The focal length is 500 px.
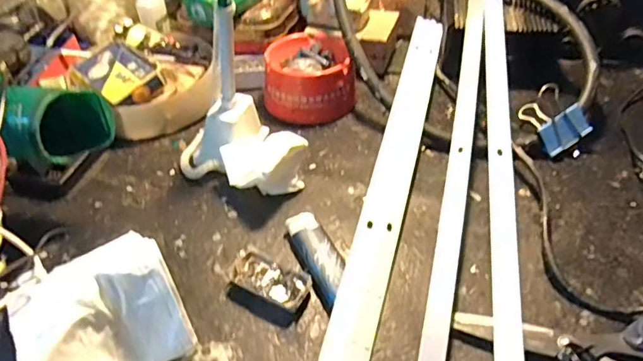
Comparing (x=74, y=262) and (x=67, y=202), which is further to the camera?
(x=67, y=202)

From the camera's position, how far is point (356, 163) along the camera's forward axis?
1.343 ft

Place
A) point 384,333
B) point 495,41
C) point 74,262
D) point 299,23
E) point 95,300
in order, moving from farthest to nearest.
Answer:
1. point 299,23
2. point 495,41
3. point 74,262
4. point 384,333
5. point 95,300

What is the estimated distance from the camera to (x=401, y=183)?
1.201 feet

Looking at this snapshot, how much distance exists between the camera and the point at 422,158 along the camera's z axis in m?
0.415

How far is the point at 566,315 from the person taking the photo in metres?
0.303

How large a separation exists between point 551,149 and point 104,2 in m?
0.437

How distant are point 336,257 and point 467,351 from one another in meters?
0.097

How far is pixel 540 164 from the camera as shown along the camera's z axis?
1.333ft

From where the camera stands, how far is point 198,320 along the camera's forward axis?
0.977 feet

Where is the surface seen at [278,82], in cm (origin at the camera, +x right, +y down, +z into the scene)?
(-3.8, -8.7, 44.2)

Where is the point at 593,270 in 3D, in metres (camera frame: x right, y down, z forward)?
(0.178, 0.059, 0.328)

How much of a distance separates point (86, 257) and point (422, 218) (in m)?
0.231

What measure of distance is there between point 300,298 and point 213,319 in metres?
0.053

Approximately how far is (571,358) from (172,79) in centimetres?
36.4

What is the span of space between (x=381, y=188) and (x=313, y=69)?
0.144 meters

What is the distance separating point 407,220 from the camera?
0.358 metres

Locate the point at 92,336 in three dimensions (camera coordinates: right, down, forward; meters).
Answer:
(-0.118, 0.080, 0.258)

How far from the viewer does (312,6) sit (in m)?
0.490

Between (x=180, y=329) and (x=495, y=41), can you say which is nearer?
(x=180, y=329)

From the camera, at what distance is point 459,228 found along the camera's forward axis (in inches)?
12.44

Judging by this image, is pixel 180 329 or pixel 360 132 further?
pixel 360 132

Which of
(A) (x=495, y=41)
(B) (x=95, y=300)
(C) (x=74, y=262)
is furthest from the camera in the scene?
(A) (x=495, y=41)
